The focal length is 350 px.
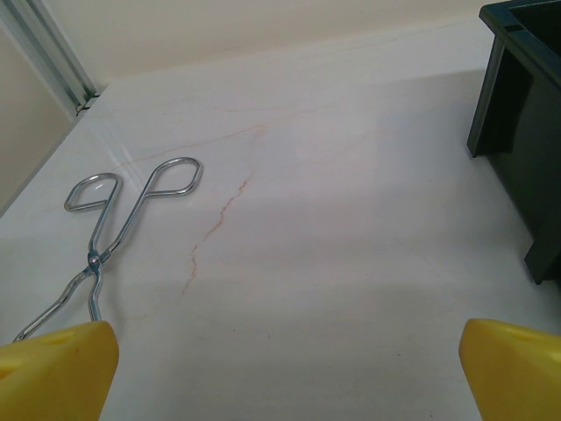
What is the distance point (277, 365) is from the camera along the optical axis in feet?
0.517

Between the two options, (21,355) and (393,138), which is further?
(393,138)

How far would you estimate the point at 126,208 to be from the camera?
25.6cm

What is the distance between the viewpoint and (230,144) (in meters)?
0.285

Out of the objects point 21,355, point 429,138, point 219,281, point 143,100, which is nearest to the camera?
point 21,355

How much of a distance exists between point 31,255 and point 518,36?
0.319m

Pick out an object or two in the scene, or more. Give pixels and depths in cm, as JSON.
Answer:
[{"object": "black container", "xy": [527, 132], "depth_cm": 16.9}]

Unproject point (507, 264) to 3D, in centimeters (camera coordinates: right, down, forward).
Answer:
(11.1, 2.7, 16.8)

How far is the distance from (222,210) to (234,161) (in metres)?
0.051

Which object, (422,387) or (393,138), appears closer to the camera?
(422,387)

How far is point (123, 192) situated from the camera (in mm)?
270

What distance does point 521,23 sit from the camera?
0.183 meters

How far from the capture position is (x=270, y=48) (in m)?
0.405

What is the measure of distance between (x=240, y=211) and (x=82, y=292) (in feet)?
0.355

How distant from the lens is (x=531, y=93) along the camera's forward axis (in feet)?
0.533

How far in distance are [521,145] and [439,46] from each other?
0.202 meters

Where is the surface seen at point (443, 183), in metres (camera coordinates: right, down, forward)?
(0.100, -0.016, 0.212)

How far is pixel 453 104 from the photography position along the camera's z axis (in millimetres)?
264
